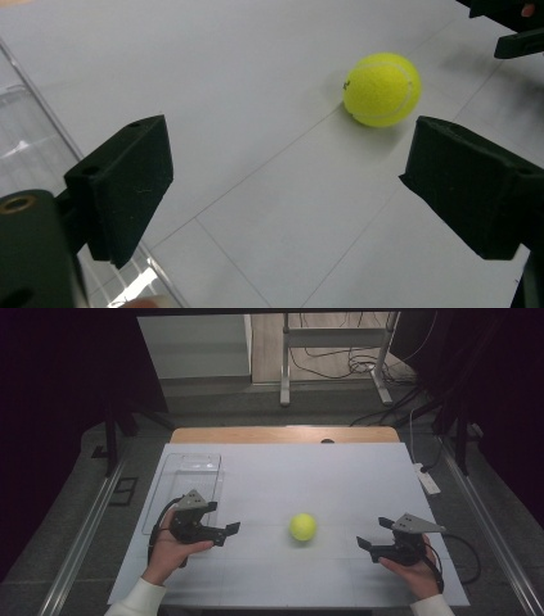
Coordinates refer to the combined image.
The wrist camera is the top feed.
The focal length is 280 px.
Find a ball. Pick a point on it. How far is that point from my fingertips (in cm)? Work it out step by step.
Where the fingertips would meet: at (284, 141), depth ~ 10.8 cm
Ball: at (384, 88), depth ~ 22.8 cm
Forward = object depth - fingertip depth = 22.8 - 10.8 = 12.0 cm
Right of the fingertips ~ 8.8 cm
Down from the fingertips ~ -5.0 cm
Distance = sqrt(forward**2 + right**2 + down**2) = sqrt(12.0**2 + 8.8**2 + (-5.0)**2) = 15.7 cm
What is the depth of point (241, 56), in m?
0.297
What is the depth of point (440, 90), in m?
0.332
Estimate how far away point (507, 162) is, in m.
0.064
